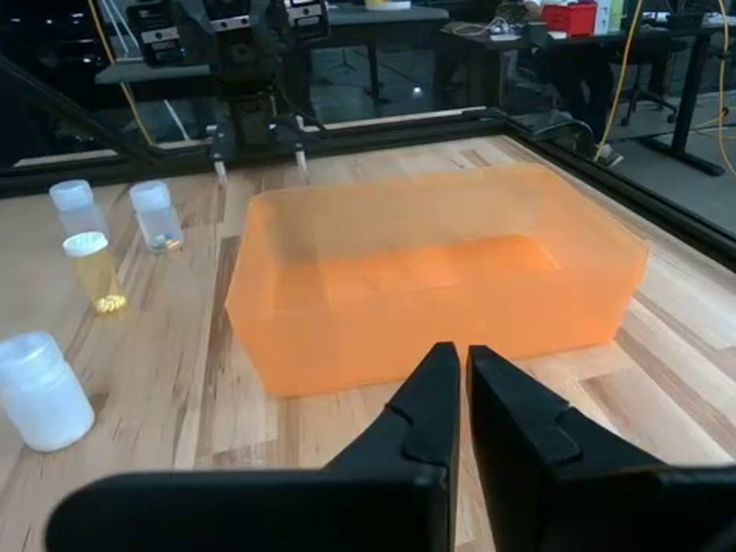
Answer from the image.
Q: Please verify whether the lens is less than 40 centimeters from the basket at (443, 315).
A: yep
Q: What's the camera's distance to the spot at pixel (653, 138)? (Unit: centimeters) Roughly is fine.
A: 320 centimeters
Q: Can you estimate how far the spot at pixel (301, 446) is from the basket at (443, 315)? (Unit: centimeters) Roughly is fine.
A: 11 centimeters
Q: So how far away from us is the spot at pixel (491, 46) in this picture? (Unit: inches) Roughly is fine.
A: 95 inches
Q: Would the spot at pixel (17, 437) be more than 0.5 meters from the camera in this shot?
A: nope
